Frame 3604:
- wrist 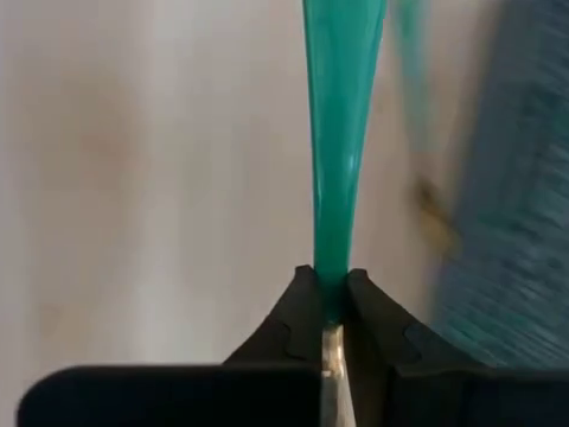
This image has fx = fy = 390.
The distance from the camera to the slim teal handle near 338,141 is 9 cm.
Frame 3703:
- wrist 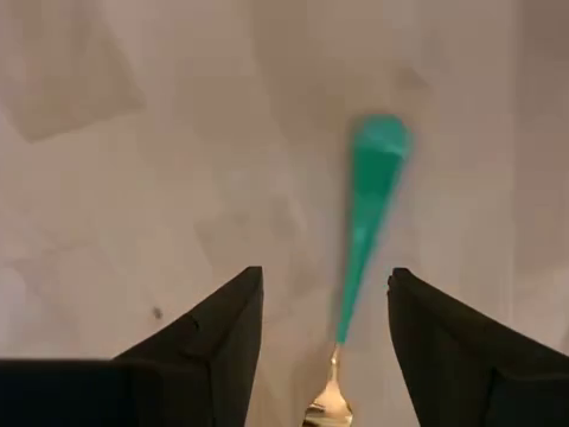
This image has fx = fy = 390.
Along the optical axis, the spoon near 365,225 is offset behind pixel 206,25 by 3 cm.
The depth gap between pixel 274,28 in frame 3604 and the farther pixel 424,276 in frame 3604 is 10 cm.
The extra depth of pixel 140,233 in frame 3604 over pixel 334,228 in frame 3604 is 9 cm.
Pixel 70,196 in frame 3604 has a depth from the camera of 17 cm.
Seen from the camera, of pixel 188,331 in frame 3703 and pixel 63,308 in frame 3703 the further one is pixel 63,308 in frame 3703.
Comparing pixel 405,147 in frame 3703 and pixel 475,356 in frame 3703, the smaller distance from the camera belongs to pixel 475,356 in frame 3703.
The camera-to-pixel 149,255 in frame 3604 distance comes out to 19 cm.
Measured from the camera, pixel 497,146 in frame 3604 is 25 cm away.
